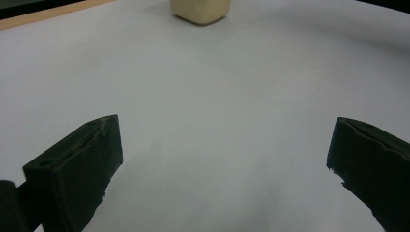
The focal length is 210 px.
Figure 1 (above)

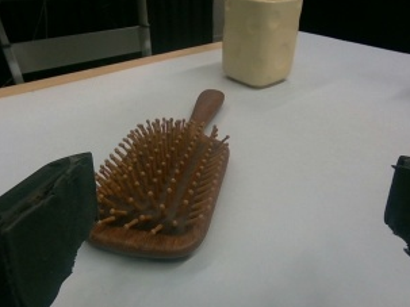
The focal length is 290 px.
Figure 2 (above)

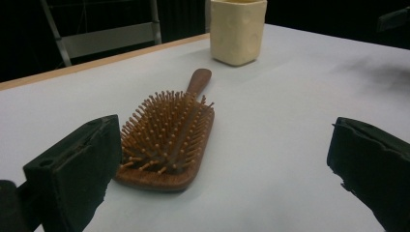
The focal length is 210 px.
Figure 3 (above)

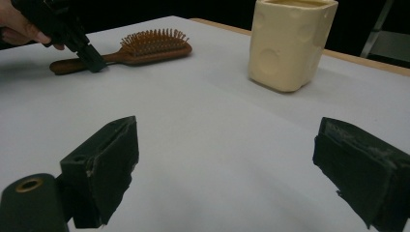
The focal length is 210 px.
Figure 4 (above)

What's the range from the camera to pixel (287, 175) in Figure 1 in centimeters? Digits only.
16.3

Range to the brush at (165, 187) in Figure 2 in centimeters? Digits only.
19.0

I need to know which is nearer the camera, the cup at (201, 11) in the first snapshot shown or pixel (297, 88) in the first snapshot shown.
pixel (297, 88) in the first snapshot shown

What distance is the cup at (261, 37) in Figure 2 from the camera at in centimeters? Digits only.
36.1

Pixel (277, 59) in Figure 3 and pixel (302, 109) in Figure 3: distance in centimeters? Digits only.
19.1

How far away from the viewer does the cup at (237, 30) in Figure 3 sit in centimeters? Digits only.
36.2

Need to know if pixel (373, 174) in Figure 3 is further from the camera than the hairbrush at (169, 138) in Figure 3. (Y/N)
N

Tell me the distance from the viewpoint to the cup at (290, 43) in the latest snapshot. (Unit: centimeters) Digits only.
24.7

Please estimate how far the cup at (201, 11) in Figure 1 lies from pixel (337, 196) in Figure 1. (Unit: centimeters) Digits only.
29.3

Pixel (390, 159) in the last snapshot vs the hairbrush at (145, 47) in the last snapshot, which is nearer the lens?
pixel (390, 159) in the last snapshot

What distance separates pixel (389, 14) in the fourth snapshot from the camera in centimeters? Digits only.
129.5

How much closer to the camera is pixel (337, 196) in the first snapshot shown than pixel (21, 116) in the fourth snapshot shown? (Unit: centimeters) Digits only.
10.5

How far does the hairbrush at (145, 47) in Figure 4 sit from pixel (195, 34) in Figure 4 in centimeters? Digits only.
18.7

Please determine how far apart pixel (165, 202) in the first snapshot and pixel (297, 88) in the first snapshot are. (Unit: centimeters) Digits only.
18.7

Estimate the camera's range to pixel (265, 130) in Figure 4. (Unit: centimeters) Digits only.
23.3

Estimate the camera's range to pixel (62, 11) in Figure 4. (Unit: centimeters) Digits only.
29.6

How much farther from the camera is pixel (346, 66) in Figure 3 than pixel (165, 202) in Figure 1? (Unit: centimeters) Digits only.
26.3

